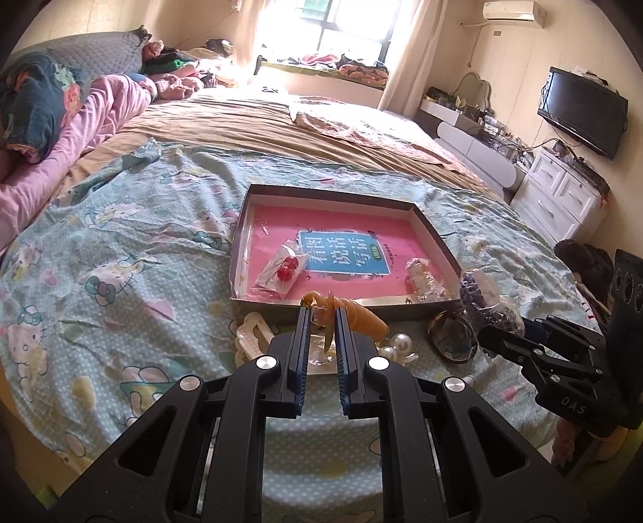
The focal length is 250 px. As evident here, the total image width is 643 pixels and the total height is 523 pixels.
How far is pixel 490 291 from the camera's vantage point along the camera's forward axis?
157mm

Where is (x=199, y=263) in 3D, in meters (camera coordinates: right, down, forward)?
(-0.145, 0.008, 0.273)

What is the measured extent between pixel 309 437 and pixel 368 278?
0.211 m

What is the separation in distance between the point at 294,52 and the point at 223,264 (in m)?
3.173

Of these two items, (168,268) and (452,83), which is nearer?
(168,268)

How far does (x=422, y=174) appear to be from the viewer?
0.692 meters

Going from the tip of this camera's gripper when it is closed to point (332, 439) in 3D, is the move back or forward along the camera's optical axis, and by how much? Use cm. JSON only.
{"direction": "forward", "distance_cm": 2.7}

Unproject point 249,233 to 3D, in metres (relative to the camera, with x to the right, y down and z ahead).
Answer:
(-0.099, -0.033, 0.334)

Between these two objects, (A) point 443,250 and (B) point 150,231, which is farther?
(A) point 443,250

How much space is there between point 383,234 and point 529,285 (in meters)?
0.375

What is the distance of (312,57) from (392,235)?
298.1 centimetres

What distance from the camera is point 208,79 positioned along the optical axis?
1.465m

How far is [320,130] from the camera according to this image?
2.577 ft

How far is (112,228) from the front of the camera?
0.279m

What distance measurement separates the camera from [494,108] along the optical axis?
5.384 feet

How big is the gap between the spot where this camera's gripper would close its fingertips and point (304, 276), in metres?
0.167

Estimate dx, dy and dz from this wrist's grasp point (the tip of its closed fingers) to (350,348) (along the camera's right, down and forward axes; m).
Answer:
(0.011, -0.001, -0.045)

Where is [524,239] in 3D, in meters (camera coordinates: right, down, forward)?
(0.600, -0.051, 0.546)

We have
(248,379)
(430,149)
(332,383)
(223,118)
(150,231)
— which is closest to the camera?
(248,379)

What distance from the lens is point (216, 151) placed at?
0.515 m

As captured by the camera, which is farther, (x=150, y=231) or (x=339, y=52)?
(x=339, y=52)

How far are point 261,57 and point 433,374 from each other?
297.1 cm

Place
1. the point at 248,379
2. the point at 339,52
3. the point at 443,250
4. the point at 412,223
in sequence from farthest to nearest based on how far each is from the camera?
the point at 339,52, the point at 412,223, the point at 443,250, the point at 248,379

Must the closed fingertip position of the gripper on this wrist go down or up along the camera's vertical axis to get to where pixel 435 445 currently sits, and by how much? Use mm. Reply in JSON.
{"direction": "down", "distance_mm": 24}

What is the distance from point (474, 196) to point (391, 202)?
1.486ft

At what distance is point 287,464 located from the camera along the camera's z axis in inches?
5.56

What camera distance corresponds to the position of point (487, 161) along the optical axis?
146.6cm
